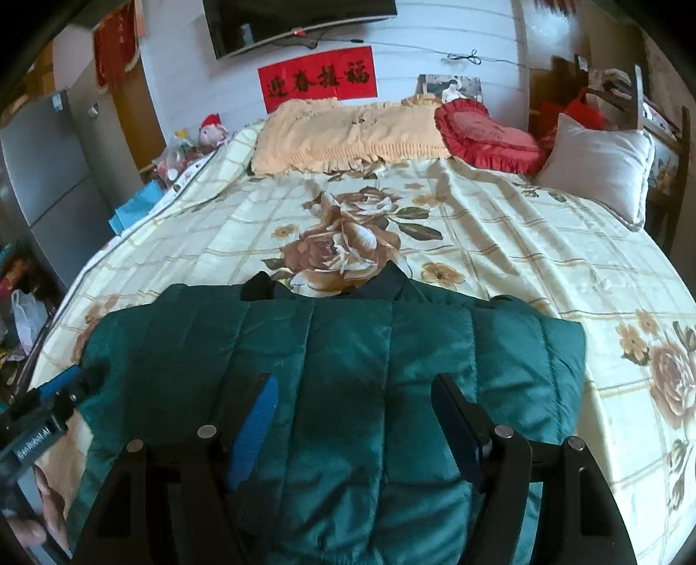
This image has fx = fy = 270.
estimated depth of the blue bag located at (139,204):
74 cm.
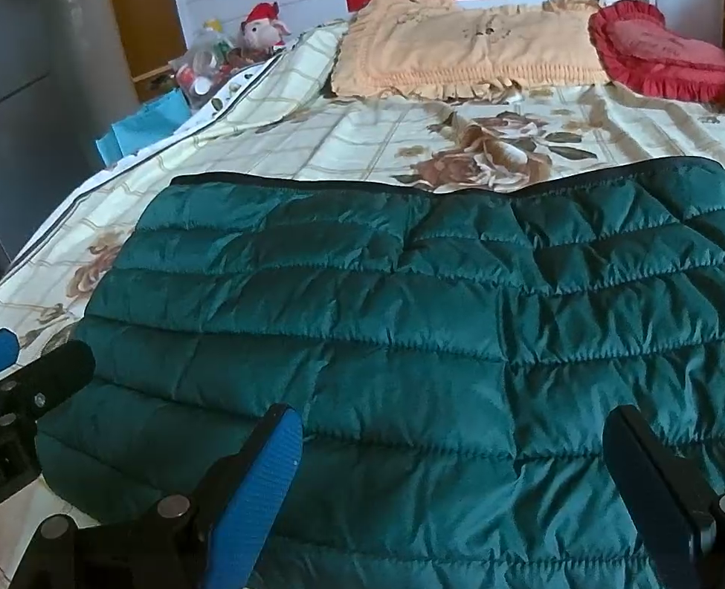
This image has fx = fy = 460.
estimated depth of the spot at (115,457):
21 cm.
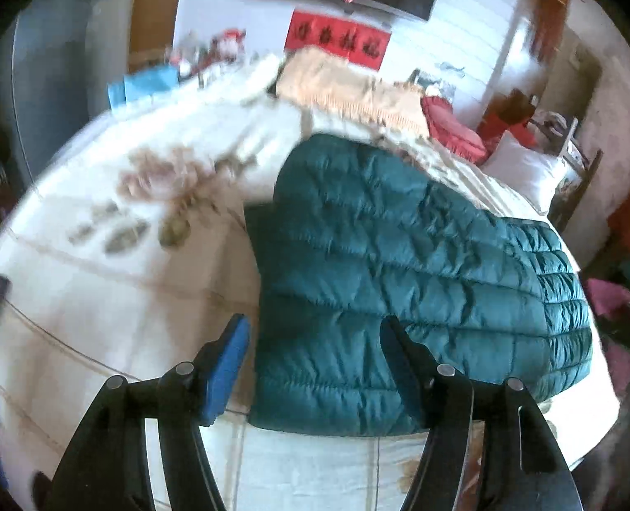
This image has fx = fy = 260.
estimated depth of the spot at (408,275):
16 cm.
